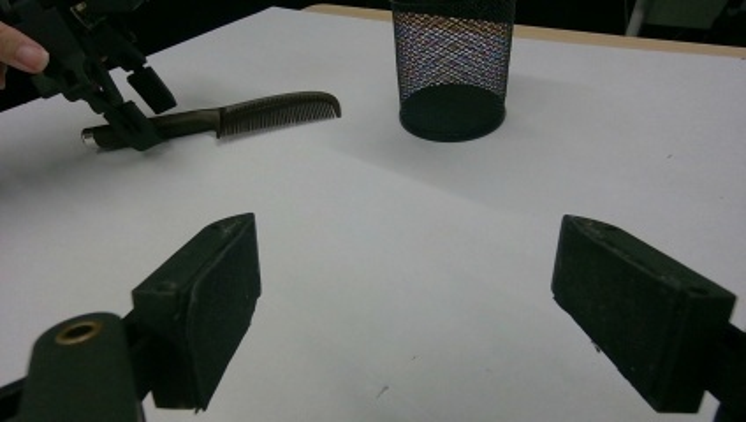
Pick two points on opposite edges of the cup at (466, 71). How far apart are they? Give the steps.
Physical span: about 7.4 cm
Edge pixels: (398, 71), (507, 71)
Apparent span = 507 - 398 = 109 px
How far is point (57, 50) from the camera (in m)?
0.265
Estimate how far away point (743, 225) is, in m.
0.194
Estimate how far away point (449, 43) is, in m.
0.232
